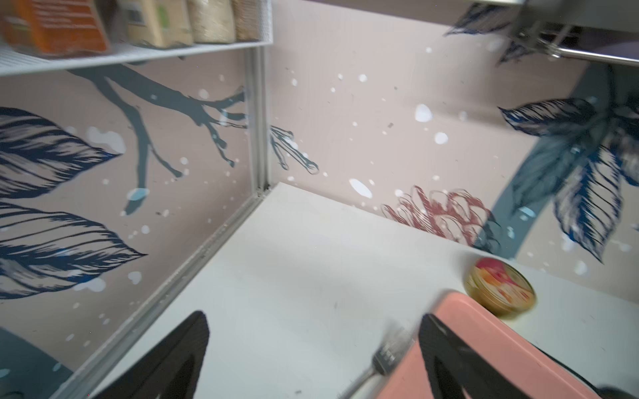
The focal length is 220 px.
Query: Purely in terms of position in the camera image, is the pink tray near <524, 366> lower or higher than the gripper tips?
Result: lower
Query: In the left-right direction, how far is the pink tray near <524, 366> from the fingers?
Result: 31.3 centimeters to the right
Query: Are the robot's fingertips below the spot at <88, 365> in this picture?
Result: no
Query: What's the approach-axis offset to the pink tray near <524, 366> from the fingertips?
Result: 12.7 centimeters
